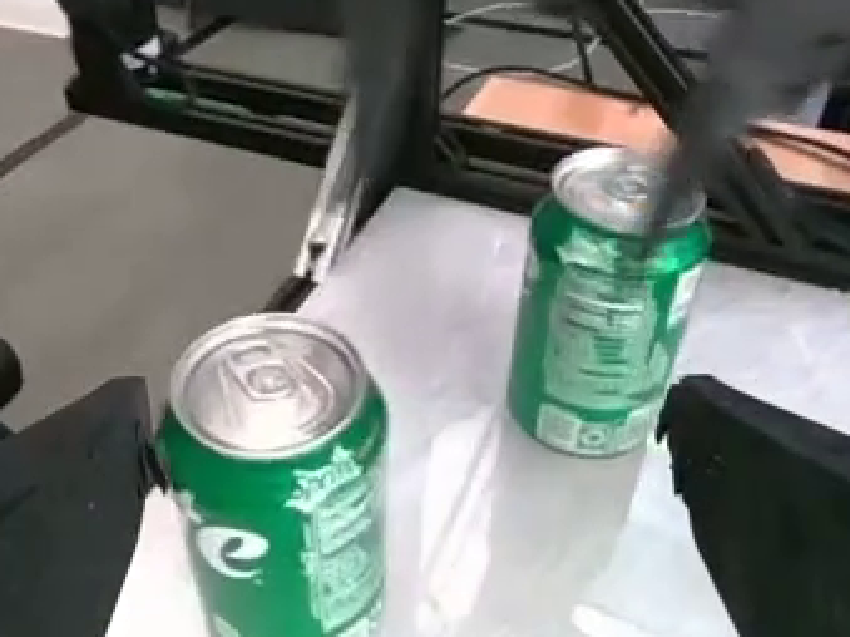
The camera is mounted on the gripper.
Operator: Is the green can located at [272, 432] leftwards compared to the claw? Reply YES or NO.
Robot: YES.
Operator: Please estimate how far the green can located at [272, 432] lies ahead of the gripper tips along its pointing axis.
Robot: 9.2 cm.
